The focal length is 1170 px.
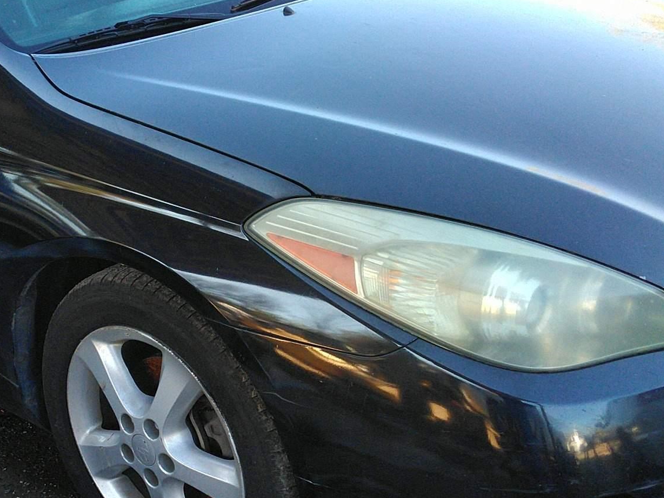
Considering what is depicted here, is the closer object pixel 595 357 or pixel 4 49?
pixel 595 357

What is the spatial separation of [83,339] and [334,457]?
0.68 meters

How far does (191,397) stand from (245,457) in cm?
19

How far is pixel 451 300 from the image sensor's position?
194 centimetres

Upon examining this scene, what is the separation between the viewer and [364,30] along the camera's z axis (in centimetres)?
269

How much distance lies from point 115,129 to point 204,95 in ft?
0.63

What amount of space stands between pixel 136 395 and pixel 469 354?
80cm

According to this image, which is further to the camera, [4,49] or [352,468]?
[4,49]

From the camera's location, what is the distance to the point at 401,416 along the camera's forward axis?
194cm

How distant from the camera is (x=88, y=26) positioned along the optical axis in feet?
8.73

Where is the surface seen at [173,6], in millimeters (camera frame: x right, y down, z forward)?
(-383, -583, 2792)

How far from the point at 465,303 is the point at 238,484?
0.61 metres

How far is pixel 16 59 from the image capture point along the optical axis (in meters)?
2.48

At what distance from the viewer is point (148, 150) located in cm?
222

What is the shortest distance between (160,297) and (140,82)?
48 centimetres

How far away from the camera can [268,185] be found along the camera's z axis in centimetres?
209

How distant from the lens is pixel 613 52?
262cm

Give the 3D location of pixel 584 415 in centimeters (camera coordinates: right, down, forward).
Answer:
(40, 26, 188)

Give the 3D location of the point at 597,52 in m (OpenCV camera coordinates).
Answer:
(0.57, -0.43, 2.62)

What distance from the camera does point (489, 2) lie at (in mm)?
2922

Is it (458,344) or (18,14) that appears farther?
(18,14)
